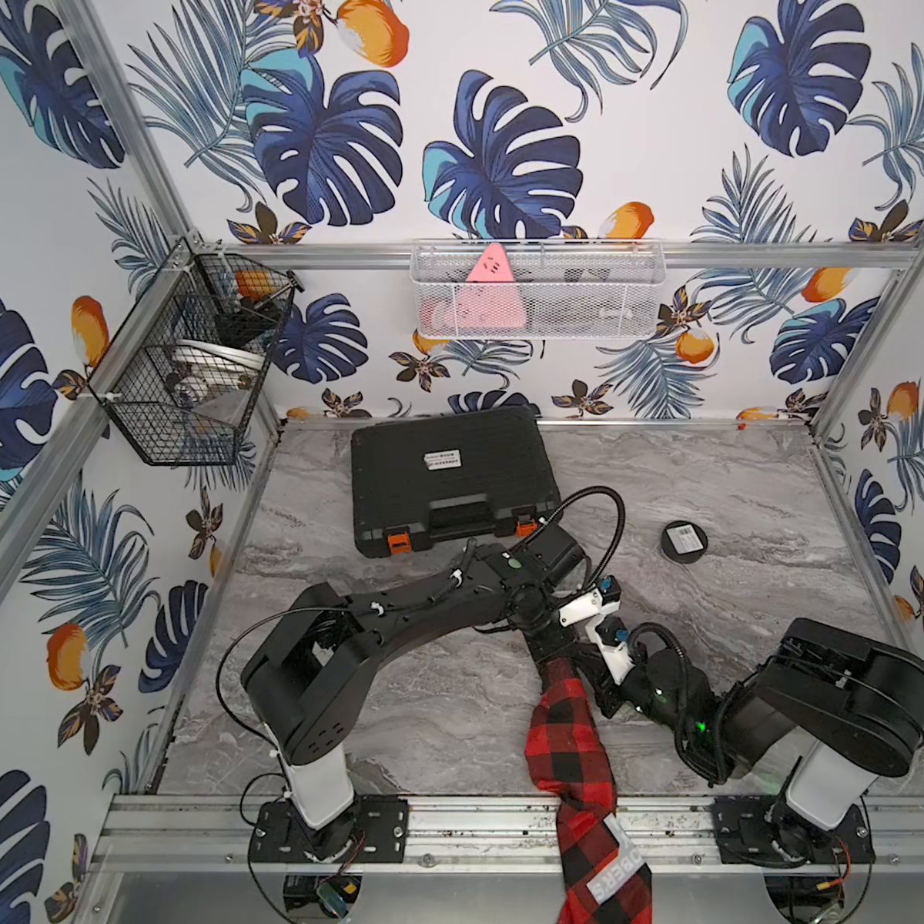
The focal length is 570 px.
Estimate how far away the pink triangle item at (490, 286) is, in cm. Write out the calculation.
True size ≈ 13.1 cm
Edge pixels: (490, 244), (490, 329)
Size in pixels = 329 - 244 = 85 px
Distance = focal length · true size / size in pixels = 570 · 13.1 / 85 = 87.8 cm
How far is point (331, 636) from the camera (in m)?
0.518
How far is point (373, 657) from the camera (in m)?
0.462
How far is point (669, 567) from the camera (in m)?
1.019
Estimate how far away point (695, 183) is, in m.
0.880
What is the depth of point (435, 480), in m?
1.069
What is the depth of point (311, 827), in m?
0.631
